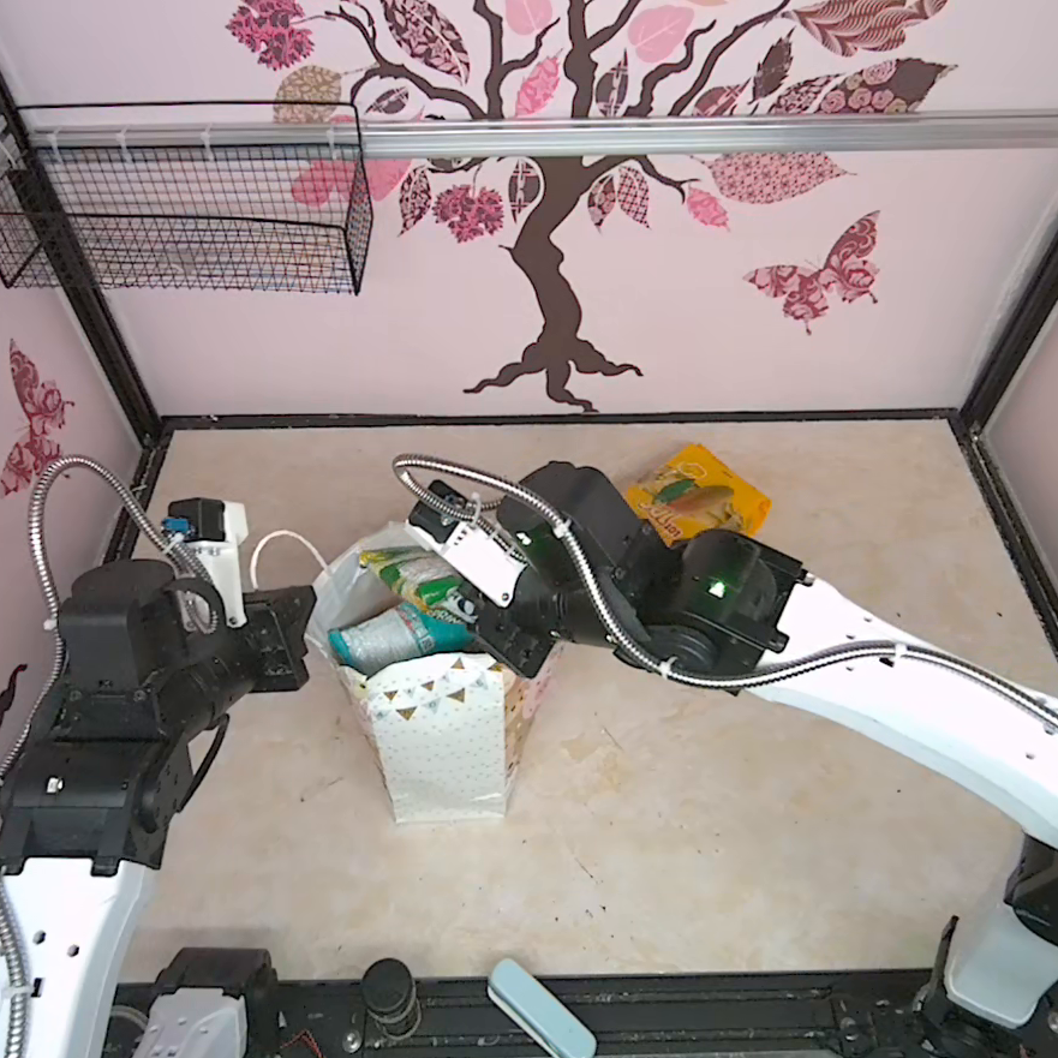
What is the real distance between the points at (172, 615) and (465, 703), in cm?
28.3
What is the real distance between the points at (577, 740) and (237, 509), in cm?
47.5
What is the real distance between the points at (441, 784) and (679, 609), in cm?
42.0
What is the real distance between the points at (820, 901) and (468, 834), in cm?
34.5
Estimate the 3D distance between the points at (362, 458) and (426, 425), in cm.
10.5
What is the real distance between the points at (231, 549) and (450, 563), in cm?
15.7
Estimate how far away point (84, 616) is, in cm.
48.3
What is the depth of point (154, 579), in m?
0.520
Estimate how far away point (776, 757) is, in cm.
91.8
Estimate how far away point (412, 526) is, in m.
0.592
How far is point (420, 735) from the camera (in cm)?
74.1
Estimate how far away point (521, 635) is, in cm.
61.2
